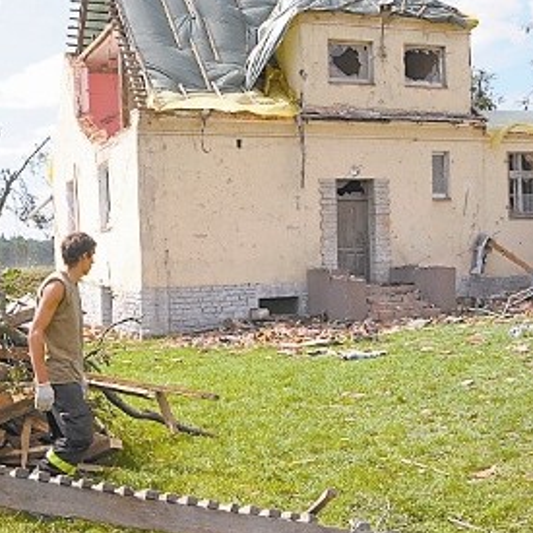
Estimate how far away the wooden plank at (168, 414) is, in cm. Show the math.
Edge pixels: (159, 390), (175, 432)
Physical span ~ 43.0 cm
Span in pixels = sqrt((175 - 159)**2 + (432 - 390)**2) = 45 px
Focal length ~ 820 px
Distance = focal length * physical span / span in pixels = 820 * 43.0 / 45 = 783.6 cm
